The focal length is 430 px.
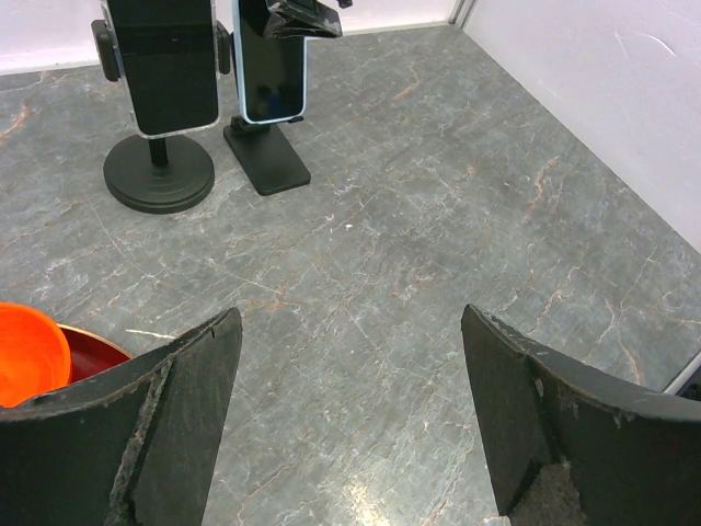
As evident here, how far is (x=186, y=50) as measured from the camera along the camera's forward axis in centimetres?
32.7

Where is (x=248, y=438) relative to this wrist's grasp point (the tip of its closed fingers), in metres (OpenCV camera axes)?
(-0.089, 0.127, 0.207)

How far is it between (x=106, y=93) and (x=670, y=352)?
0.770 meters

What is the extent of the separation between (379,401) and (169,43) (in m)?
0.345

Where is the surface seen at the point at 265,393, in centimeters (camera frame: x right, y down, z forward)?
(-8.1, 11.5, 38.0)

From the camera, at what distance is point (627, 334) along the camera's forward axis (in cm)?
52.8

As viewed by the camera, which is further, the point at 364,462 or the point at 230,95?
the point at 230,95

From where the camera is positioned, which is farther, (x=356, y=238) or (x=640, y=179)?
(x=640, y=179)

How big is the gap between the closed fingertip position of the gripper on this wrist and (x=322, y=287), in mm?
306

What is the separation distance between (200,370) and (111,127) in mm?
492

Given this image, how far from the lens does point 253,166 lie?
0.510 metres

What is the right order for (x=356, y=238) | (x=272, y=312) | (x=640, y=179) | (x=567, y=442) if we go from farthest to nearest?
1. (x=640, y=179)
2. (x=356, y=238)
3. (x=272, y=312)
4. (x=567, y=442)

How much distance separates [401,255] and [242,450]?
26.7 centimetres

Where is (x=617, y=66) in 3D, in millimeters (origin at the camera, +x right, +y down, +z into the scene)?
(427, -325, 695)

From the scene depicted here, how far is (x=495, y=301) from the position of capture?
50.3cm

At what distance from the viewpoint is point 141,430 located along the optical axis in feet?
0.267

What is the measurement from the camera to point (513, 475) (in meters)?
0.102

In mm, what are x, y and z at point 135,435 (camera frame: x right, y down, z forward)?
(-41, 32, 79)

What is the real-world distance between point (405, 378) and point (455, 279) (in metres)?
0.142

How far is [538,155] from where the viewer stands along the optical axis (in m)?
0.688

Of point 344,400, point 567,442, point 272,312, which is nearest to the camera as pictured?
point 567,442

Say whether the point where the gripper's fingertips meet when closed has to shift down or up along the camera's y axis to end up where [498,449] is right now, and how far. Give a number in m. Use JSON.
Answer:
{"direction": "down", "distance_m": 0.030}

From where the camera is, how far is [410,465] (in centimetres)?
37.8

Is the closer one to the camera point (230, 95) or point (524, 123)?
point (230, 95)

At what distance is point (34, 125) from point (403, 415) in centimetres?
50.2

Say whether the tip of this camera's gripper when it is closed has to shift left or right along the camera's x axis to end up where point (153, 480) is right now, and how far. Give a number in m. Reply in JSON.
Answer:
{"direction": "left", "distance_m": 0.039}

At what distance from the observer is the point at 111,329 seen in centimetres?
37.5
